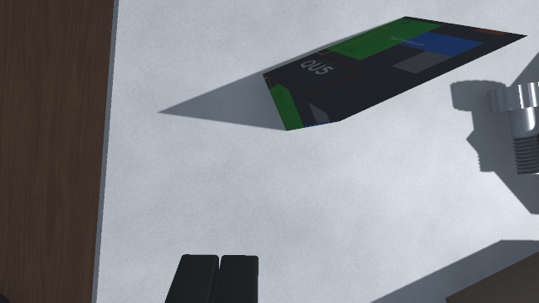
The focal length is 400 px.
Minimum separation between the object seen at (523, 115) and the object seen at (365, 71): 2.7 centimeters
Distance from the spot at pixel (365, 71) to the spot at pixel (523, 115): 8.5 centimeters
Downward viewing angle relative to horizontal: 76°
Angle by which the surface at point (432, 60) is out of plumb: 25°
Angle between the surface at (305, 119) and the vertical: 0°
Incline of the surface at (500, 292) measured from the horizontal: 90°
